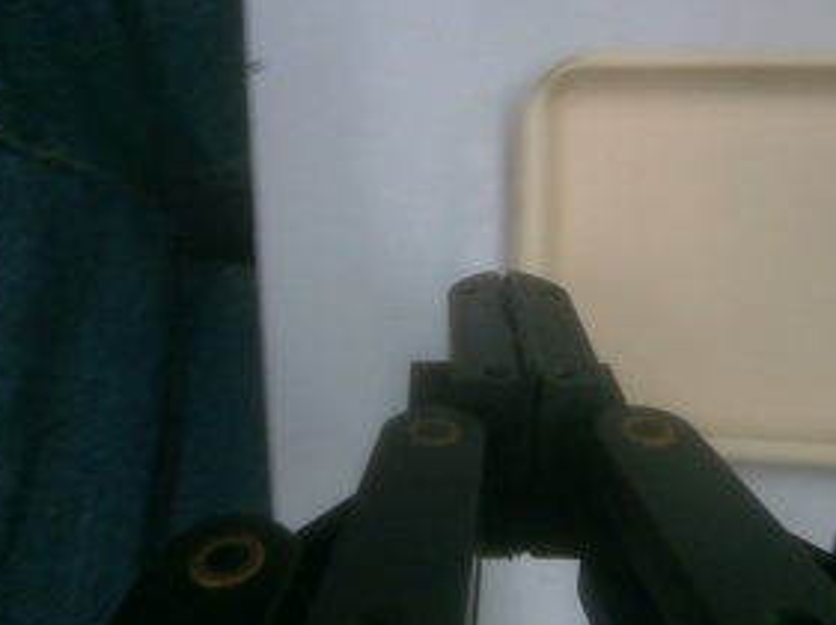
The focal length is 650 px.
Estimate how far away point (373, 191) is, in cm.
14.8
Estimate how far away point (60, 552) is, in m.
0.17
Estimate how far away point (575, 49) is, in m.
0.15
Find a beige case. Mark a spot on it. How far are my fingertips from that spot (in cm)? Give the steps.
Where the fingertips would meet: at (493, 317), depth ≈ 11.2 cm
Beige case: at (795, 215), depth ≈ 14.0 cm
Ahead = object depth - fingertip depth = 14.0 - 11.2 = 2.8 cm
Right of the fingertips ≈ 6.8 cm
Down from the fingertips ≈ -2.0 cm
Distance = √(ahead² + right² + down²) = √(2.8² + 6.8² + (-2.0)²) = 7.6 cm
